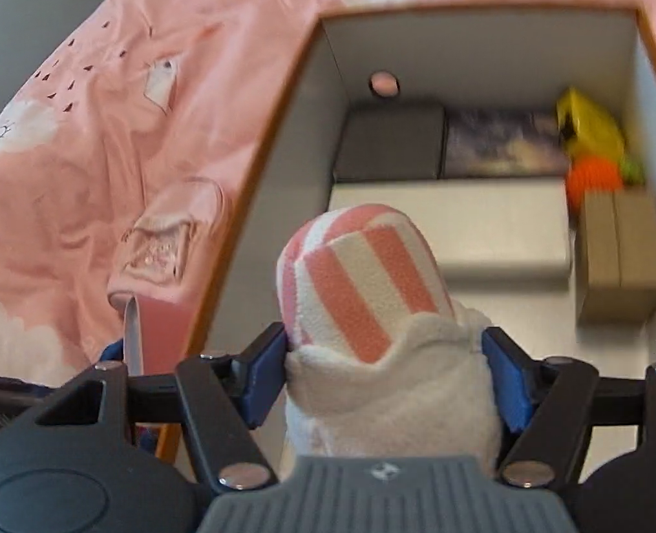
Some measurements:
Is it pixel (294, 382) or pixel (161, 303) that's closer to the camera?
pixel (294, 382)
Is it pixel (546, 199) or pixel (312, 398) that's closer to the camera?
pixel (312, 398)
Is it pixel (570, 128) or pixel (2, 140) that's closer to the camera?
pixel (570, 128)
